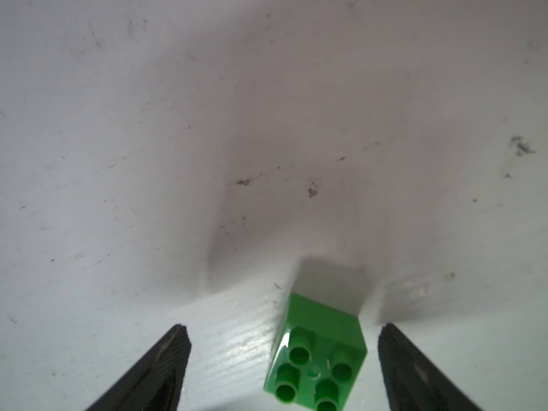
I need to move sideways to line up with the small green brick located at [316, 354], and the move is 1.2 centimeters right.
